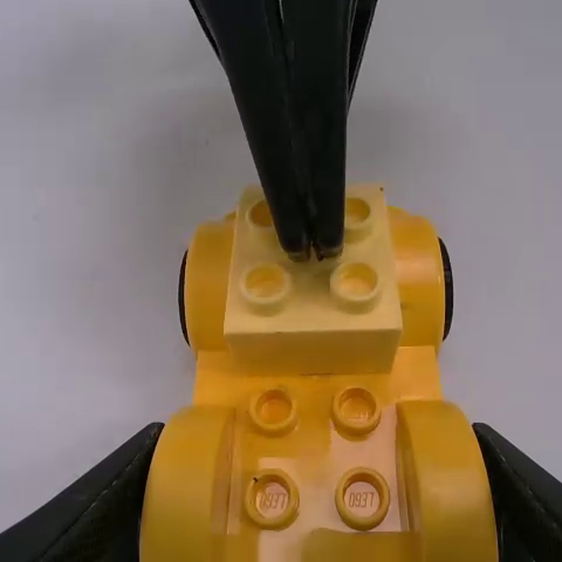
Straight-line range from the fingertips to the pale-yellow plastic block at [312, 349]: 2 centimeters.
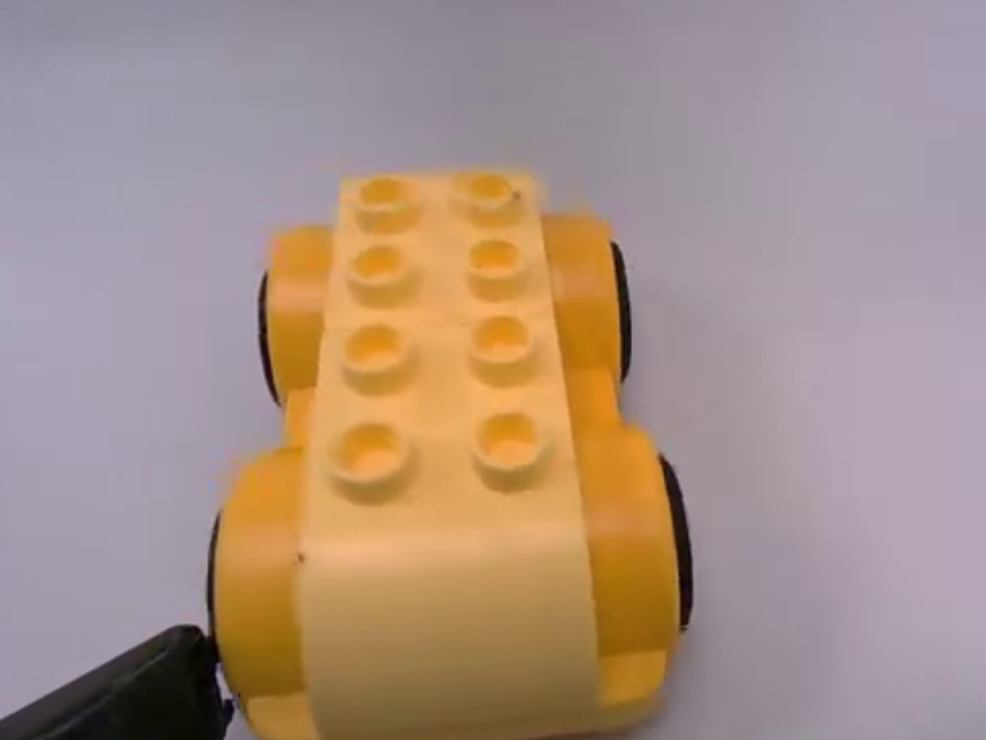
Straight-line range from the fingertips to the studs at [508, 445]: 3 centimeters.
